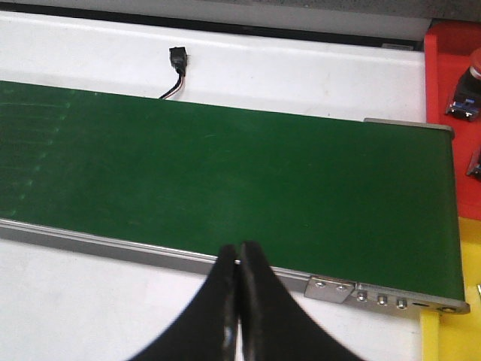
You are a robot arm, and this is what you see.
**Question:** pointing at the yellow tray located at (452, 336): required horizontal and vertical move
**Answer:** Right by 177mm and down by 170mm.

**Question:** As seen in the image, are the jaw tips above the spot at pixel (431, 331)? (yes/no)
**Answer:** Yes.

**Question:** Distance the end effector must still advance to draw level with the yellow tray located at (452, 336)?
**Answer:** 150mm.

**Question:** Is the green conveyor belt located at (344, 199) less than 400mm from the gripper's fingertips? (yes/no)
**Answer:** Yes.

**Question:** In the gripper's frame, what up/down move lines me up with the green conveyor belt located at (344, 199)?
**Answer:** Down by 59mm.

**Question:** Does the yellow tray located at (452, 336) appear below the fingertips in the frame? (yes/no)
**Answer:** Yes.

